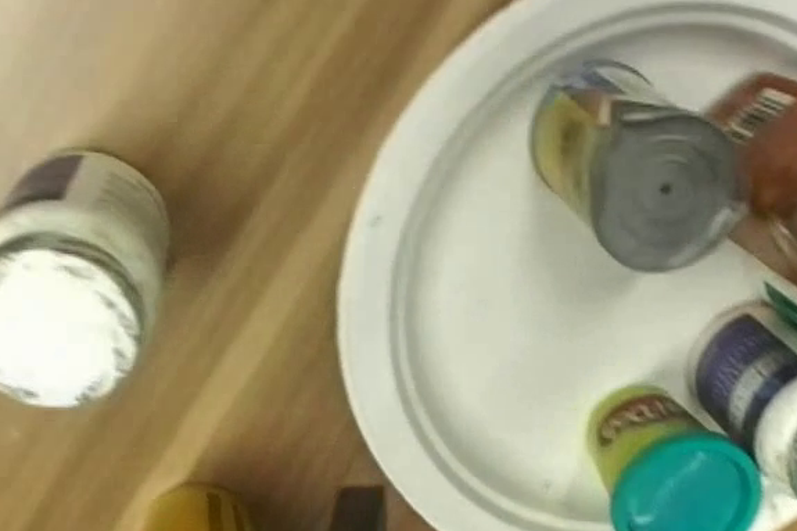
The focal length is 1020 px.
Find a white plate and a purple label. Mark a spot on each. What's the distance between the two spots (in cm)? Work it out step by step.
White plate: pixel (499, 323), depth ≈ 34.6 cm
Purple label: pixel (746, 365), depth ≈ 33.4 cm
Difference in the image plane ≈ 8.2 cm
Depth difference = 34.6 − 33.4 = 1.2 cm
Distance = √(difference in the image plane² + depth difference²) = √(8.2² + 1.2²) = 8.3 cm
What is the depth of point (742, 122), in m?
0.304
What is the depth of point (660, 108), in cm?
26.1
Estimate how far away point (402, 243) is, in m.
0.308
